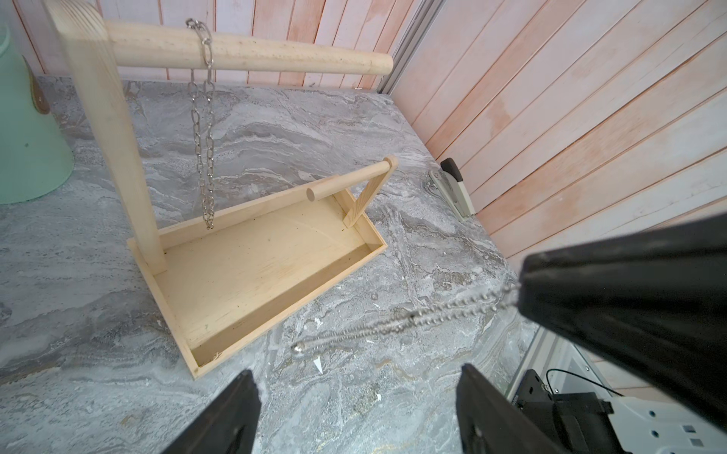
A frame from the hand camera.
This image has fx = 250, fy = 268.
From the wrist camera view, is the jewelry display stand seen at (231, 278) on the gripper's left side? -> yes
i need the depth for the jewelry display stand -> 13 in
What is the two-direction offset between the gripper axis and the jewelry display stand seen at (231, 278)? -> left 6 in, down 4 in
